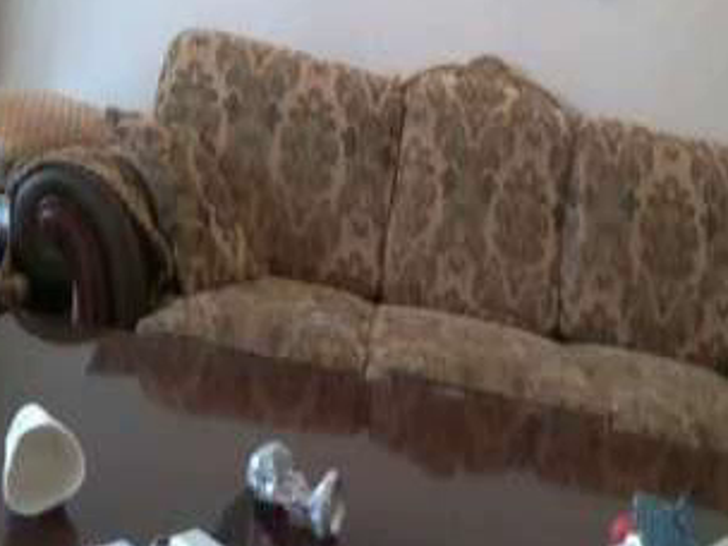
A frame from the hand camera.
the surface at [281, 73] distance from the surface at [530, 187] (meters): 0.81
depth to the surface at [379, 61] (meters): 2.66
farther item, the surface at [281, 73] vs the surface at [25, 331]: surface at [281, 73]
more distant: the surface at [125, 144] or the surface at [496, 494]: surface at [125, 144]
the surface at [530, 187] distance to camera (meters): 2.38
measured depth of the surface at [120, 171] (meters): 1.92
